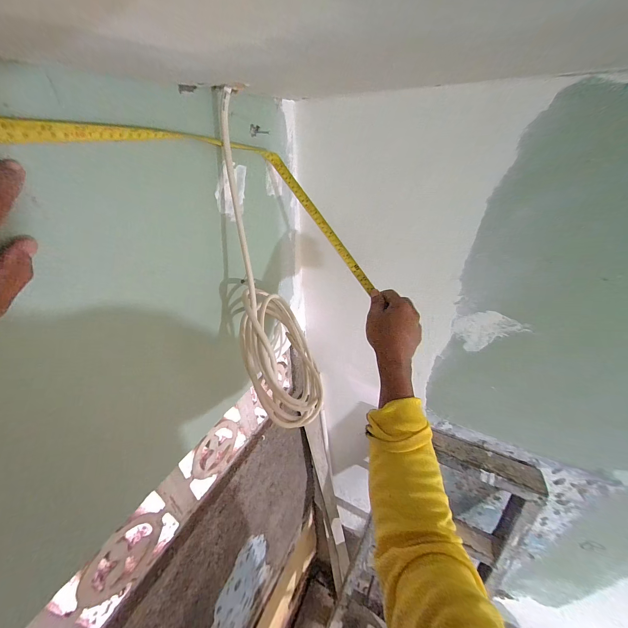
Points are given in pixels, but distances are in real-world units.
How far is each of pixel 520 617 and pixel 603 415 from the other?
44.99 inches

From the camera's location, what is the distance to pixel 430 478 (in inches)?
13.47

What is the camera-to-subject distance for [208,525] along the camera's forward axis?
610 millimetres

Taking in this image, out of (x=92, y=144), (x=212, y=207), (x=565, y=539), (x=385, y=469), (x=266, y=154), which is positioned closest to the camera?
(x=92, y=144)

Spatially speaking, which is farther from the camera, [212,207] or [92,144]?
[212,207]

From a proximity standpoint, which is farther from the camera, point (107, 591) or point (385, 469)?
point (107, 591)

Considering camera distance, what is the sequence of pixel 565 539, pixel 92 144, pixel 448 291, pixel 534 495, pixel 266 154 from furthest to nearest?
pixel 565 539 > pixel 534 495 > pixel 448 291 > pixel 266 154 > pixel 92 144

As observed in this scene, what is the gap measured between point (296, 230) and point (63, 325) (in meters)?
0.467

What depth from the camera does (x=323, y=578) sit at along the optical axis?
1832mm

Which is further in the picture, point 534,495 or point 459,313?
point 534,495

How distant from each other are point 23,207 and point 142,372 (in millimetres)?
241

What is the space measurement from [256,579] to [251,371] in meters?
1.025

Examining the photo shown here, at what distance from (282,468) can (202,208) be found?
88.3 centimetres

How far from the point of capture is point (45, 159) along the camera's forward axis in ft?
0.789

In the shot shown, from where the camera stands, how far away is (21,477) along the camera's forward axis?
295 mm

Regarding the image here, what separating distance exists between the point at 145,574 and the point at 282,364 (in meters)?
0.502

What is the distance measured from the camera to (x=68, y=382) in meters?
0.321

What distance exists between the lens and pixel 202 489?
1.951 feet

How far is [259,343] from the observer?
0.427 m

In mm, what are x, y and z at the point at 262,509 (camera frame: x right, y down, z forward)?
(-168, 632, 855)

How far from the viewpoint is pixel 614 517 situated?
0.626m

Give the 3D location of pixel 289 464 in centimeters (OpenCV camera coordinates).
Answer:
(-9.2, 55.9, 97.8)

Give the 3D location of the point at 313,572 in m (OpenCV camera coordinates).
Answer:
(-0.001, 1.808, 1.844)
